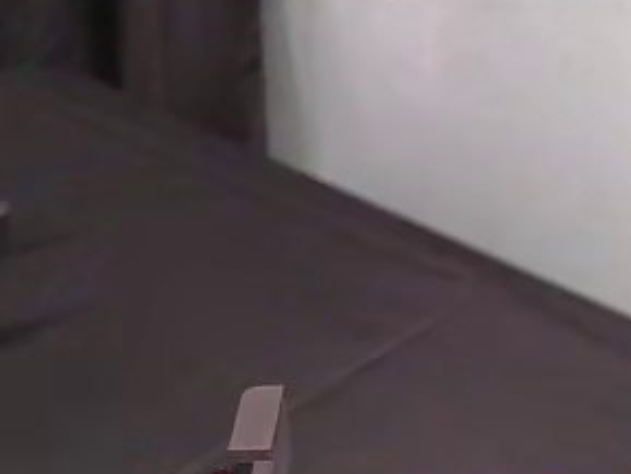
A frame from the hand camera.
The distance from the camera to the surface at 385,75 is 0.932m.
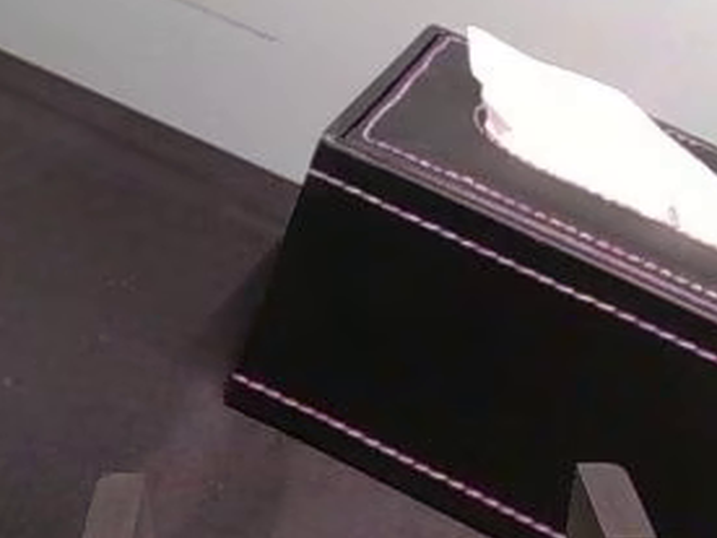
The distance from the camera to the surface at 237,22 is 0.689m.
